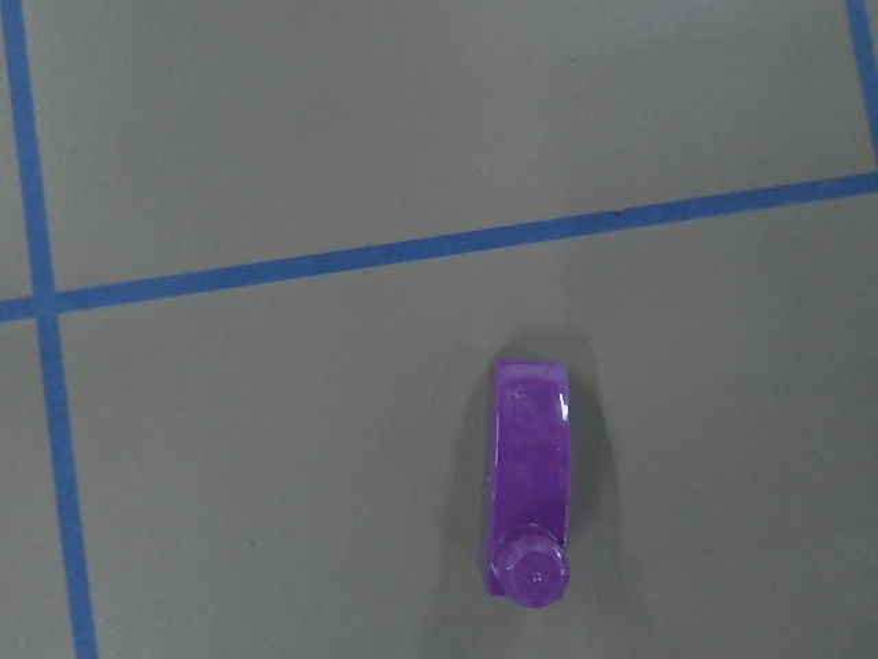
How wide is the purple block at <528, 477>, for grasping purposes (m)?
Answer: 0.032 metres
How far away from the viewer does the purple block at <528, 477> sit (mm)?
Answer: 260 millimetres
